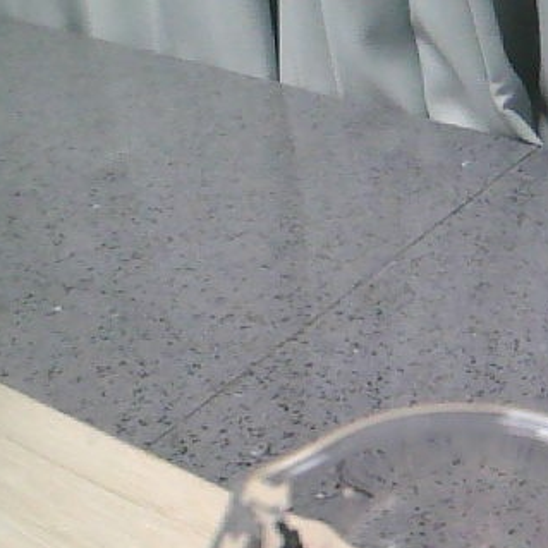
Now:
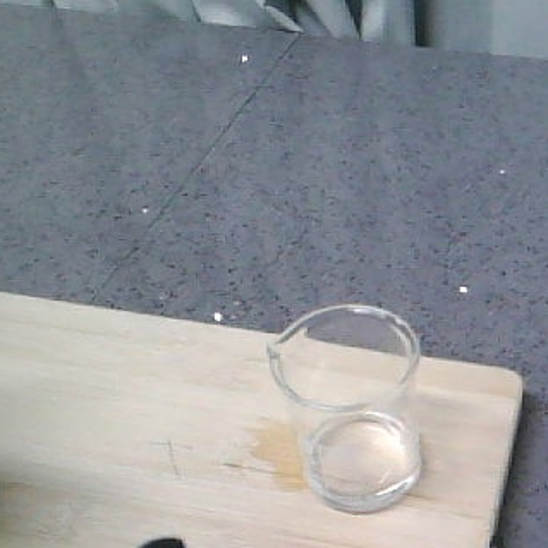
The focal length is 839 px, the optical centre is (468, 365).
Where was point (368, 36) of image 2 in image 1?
out of view
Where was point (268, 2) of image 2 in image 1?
[509, 105]
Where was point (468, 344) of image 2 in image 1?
out of view
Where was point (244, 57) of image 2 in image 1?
[464, 163]
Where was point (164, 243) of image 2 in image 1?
[287, 372]
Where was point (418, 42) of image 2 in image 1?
out of view
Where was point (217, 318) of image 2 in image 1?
hidden
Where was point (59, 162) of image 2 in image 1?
[207, 245]
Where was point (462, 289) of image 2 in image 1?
out of view
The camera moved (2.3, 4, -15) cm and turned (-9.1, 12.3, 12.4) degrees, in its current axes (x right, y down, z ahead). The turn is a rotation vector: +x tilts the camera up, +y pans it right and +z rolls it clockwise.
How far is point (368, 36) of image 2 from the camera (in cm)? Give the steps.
Match in image 1: out of view, so can't triangulate
Depth by eye ≈ 61.1 cm
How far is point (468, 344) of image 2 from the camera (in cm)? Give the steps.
Match in image 1: out of view, so can't triangulate
Depth by eye ≈ 39.2 cm
